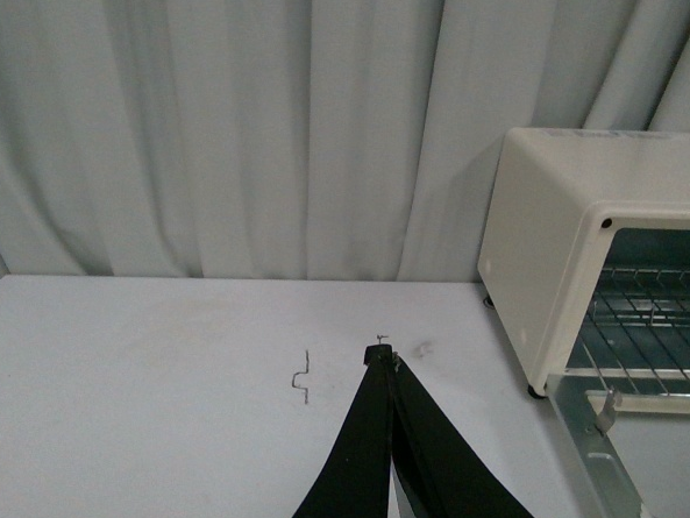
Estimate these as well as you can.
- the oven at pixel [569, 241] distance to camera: 34.4 cm
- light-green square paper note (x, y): Light-green square paper note not visible
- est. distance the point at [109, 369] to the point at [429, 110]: 40.7 cm
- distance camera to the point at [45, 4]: 40.9 cm
